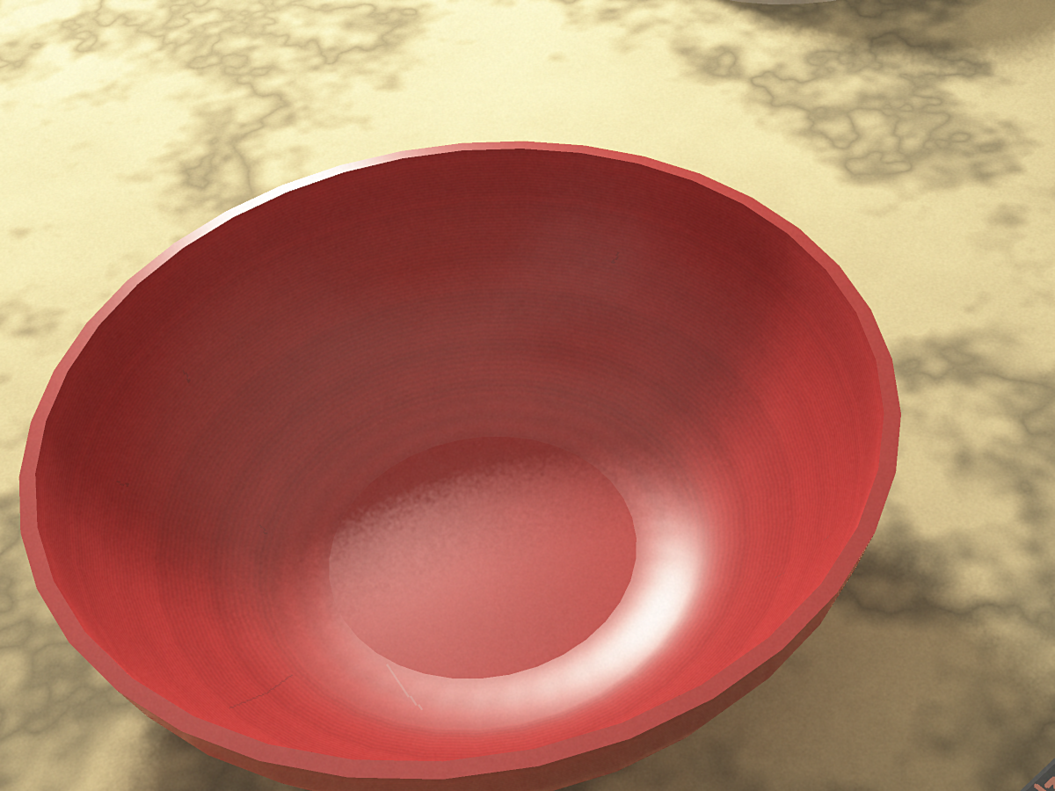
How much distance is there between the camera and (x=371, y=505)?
12.25 inches

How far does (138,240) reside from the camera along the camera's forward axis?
395mm

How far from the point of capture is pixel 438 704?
27.2cm

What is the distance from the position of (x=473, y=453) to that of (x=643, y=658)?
0.069m

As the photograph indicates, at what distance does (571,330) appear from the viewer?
1.081 ft

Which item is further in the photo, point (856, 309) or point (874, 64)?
point (874, 64)

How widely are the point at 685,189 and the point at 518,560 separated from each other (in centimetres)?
8.9

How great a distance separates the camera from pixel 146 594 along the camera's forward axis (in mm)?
273

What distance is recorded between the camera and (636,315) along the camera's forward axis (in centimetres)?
32.4

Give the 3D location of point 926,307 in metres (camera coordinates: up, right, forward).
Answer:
(0.022, 0.099, 0.347)

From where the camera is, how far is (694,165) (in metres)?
0.397

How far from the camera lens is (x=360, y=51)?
0.458 m

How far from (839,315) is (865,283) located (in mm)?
81

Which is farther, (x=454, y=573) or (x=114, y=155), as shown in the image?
(x=114, y=155)

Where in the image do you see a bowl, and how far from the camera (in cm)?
(461, 468), 31.7 cm

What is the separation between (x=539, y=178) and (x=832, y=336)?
0.082 meters

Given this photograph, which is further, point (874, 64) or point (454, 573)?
point (874, 64)

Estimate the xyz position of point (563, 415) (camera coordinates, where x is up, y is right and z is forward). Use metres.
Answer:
(-0.005, 0.008, 0.324)
